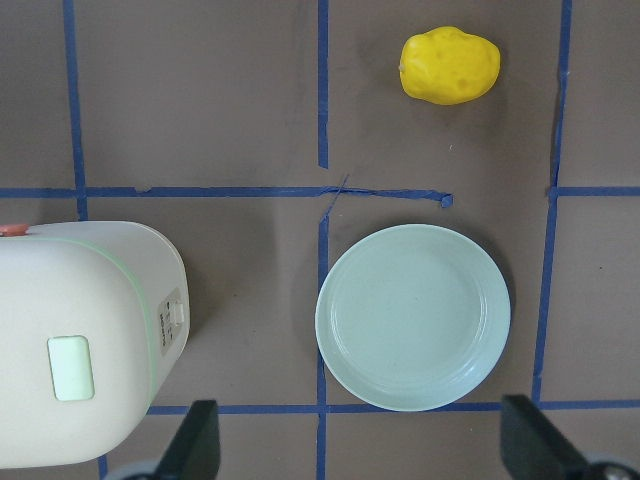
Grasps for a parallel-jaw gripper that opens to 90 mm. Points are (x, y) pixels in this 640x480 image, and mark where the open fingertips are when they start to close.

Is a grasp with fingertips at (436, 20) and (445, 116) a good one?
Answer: Yes

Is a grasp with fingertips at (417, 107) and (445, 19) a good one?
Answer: Yes

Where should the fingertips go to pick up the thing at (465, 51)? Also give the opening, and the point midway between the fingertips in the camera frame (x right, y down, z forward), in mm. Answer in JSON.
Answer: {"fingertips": [[431, 114], [460, 21]], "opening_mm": 87, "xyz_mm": [112, -157, 432]}

